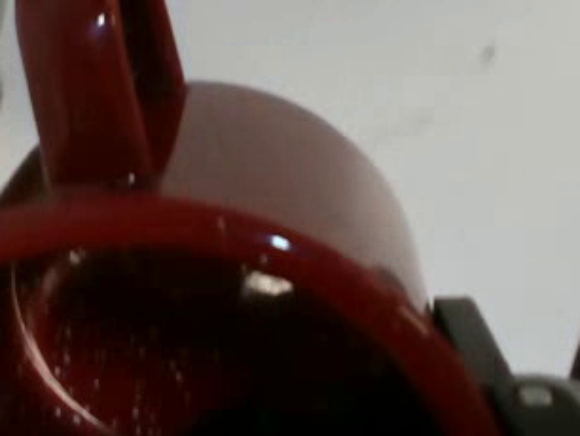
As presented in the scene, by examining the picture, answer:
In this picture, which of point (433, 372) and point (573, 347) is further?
point (573, 347)

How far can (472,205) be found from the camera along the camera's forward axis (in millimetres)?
449

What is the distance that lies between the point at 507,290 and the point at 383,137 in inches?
2.94

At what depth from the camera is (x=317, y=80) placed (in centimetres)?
45.1

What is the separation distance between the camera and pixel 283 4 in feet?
1.496

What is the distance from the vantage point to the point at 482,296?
441 mm

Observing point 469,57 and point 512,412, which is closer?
point 512,412

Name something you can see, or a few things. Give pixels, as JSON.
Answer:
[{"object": "red mug", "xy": [163, 376]}]

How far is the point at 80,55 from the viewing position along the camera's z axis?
13.0cm

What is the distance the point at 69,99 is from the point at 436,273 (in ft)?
1.057

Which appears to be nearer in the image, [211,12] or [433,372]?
[433,372]

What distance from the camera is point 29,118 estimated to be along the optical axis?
1.413 ft

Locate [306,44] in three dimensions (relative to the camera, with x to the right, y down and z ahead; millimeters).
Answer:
(6, -69, 454)

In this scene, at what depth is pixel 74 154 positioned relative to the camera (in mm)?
132

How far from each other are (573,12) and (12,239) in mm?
387

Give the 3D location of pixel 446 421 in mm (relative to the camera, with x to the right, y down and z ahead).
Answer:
(17, 23, 131)

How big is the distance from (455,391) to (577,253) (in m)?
0.333

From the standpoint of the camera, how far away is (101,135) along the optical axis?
0.132m
